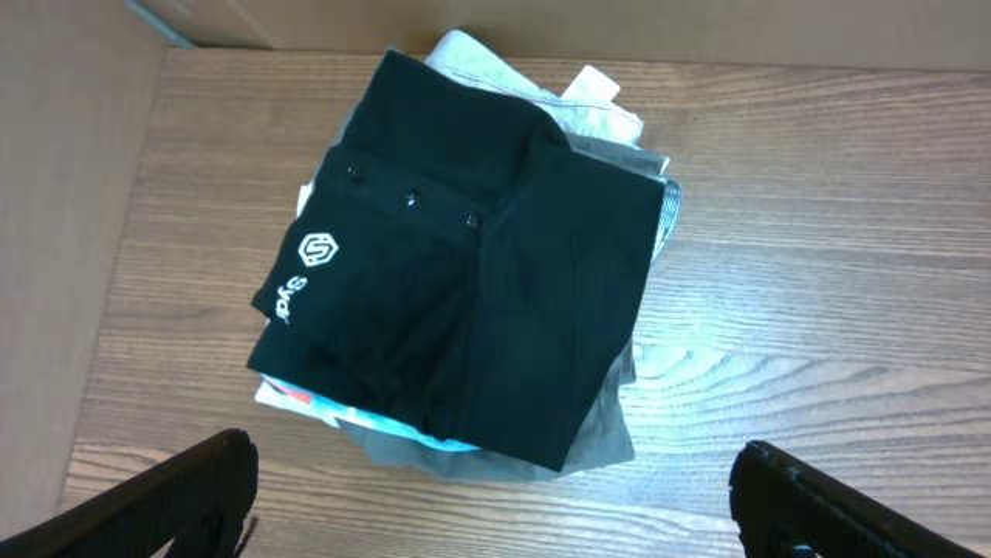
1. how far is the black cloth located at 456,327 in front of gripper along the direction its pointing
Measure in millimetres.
Approximately 175 mm.
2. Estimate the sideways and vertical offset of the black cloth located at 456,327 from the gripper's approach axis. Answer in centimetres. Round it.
2 cm to the left, 8 cm down.
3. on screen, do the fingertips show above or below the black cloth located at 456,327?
Below.
